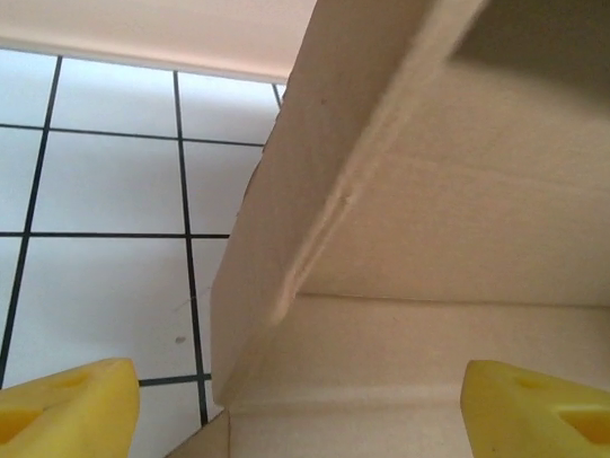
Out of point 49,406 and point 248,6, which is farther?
point 248,6

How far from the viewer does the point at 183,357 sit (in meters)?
0.256

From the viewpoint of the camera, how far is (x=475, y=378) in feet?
0.296

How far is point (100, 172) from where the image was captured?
32.0 centimetres

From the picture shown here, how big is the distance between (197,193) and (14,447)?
0.934 ft

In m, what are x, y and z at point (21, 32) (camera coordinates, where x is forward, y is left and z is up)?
(0.386, 0.254, 0.177)

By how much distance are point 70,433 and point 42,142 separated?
1.023 ft

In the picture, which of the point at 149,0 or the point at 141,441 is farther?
the point at 149,0

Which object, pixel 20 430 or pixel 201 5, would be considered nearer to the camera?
pixel 20 430

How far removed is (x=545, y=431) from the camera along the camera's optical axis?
6.7cm

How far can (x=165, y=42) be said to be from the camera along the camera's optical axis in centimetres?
43.0

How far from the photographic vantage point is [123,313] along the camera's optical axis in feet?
0.856

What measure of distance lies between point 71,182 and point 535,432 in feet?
1.036

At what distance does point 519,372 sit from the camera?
0.085 meters

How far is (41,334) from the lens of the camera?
0.784 ft

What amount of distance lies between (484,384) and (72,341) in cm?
22.7

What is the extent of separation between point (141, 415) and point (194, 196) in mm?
159

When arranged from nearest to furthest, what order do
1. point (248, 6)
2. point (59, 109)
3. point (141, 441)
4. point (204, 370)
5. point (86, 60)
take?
point (141, 441)
point (204, 370)
point (59, 109)
point (86, 60)
point (248, 6)

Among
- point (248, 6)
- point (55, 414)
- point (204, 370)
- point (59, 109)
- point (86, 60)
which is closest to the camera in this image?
point (55, 414)

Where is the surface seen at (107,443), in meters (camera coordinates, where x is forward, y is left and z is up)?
(0.081, 0.036, -0.039)

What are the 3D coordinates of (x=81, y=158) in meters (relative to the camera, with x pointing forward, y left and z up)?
(0.322, 0.165, 0.052)

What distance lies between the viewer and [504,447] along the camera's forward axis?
3.11 inches

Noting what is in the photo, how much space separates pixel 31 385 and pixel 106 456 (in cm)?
1.9
